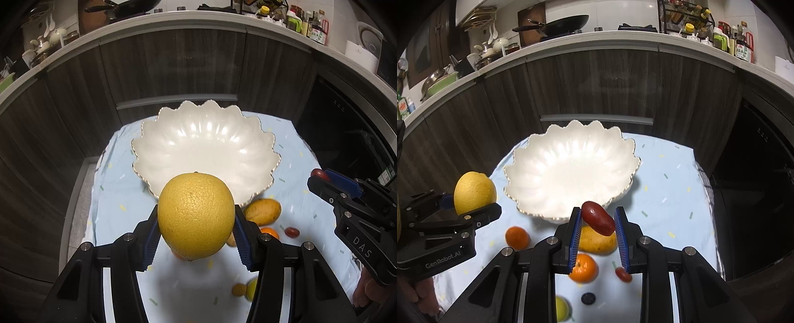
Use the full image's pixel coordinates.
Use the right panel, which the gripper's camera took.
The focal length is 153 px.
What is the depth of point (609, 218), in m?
0.114
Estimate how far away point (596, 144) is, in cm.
38.9
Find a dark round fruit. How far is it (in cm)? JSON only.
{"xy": [588, 298], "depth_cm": 16.3}
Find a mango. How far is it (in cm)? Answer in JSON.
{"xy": [598, 241], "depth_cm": 21.3}
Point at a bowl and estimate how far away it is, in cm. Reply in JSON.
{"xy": [570, 171], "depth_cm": 36.0}
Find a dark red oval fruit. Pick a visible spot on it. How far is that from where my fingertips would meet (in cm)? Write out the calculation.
Where the fingertips would meet: at (599, 213), depth ≈ 12.9 cm
Dark red oval fruit: at (598, 221), depth ≈ 11.1 cm
Ahead = object depth − fingertip depth = 11.1 − 12.9 = -1.8 cm
Right of the fingertips ≈ -0.1 cm
Down from the fingertips ≈ 0.2 cm
Total distance = √(ahead² + right² + down²) = √((-1.8)² + (-0.1)² + 0.2²) = 1.8 cm
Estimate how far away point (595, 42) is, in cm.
43.8
